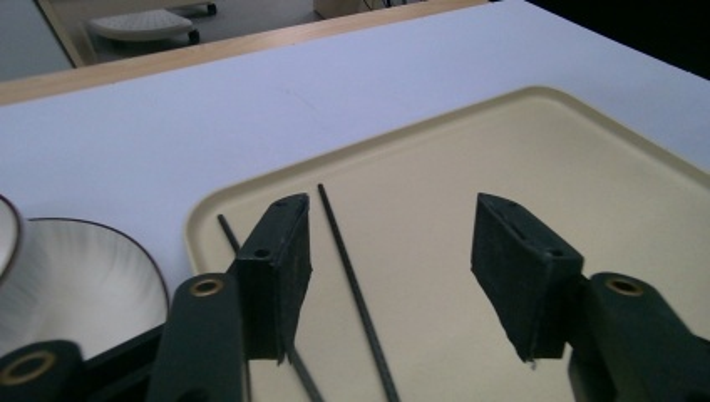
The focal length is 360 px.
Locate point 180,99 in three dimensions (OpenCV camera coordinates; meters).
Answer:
(-0.170, -0.099, 0.351)

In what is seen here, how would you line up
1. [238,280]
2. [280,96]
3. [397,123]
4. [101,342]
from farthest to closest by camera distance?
1. [280,96]
2. [397,123]
3. [101,342]
4. [238,280]

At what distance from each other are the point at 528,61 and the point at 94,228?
461mm

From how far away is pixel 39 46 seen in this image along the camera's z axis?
1084 millimetres

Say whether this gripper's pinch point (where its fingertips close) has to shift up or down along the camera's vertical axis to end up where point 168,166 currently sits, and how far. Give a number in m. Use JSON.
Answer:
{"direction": "up", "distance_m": 0.035}

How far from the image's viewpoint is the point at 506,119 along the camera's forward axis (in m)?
0.346

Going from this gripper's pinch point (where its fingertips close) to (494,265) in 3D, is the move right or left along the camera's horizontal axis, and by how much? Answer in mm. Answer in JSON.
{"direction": "right", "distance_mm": 25}

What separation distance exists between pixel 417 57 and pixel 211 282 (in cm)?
41.3

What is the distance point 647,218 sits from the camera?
267 mm

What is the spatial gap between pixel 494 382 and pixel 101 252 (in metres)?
0.231

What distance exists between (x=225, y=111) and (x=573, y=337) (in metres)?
0.335

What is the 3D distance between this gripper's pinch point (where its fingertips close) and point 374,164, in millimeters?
186

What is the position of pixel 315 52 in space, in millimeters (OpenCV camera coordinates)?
(-46, -174, 425)

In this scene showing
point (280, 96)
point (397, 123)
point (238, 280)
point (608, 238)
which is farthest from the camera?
point (280, 96)

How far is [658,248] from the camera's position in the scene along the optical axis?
0.249 metres

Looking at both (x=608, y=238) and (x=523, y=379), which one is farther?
(x=608, y=238)

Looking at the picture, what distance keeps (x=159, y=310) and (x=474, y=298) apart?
0.576ft

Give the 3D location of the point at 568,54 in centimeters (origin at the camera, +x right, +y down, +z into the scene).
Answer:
(26.6, -18.3, 45.0)

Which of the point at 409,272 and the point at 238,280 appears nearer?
the point at 238,280

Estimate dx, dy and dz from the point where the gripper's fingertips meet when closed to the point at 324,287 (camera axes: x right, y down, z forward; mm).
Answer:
(-29, 45, 107)

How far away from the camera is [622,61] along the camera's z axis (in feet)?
1.454

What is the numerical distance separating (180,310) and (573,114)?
394 millimetres

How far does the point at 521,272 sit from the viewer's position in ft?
0.255

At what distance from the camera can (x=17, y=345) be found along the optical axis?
0.153m

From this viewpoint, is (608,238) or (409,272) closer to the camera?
(409,272)

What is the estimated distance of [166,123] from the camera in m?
0.325

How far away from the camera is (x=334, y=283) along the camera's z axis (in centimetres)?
22.2
